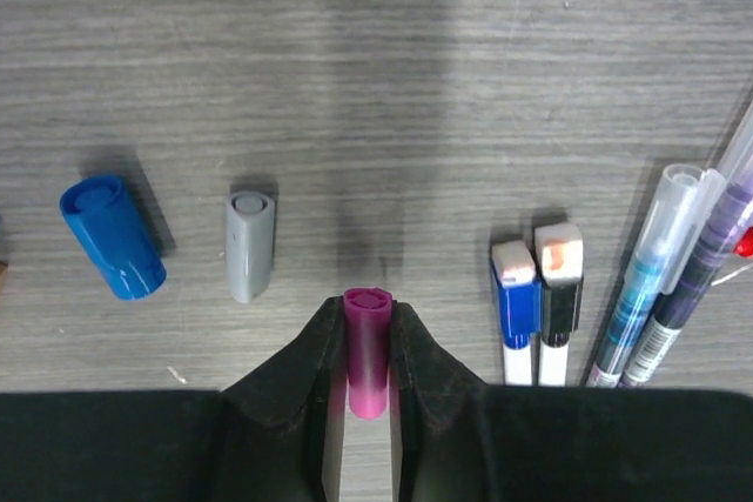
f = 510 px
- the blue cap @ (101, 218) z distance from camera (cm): 11.8
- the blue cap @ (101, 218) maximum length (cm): 3.3
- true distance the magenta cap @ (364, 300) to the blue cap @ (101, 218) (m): 0.066
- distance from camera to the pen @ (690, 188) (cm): 12.9
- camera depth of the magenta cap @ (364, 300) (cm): 13.1
